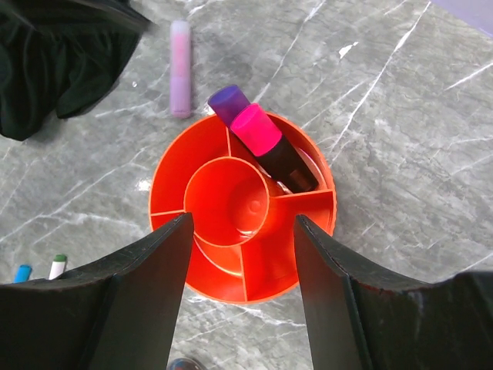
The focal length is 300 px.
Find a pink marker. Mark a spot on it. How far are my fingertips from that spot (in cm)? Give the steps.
Where the fingertips would meet: at (241, 221), depth ≈ 14.9 cm
Pink marker: at (180, 65), depth ≈ 36.4 cm
Ahead = object depth - fingertip depth = 36.4 - 14.9 = 21.5 cm
Right of the fingertips ≈ -8.1 cm
Down from the fingertips ≈ -16.1 cm
Straight-line distance = √(ahead² + right² + down²) = √(21.5² + (-8.1)² + (-16.1)²) = 28.1 cm
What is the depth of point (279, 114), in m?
0.33
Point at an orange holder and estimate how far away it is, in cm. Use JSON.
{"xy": [208, 176], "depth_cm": 23.3}
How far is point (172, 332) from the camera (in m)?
0.12
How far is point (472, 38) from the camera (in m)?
0.29
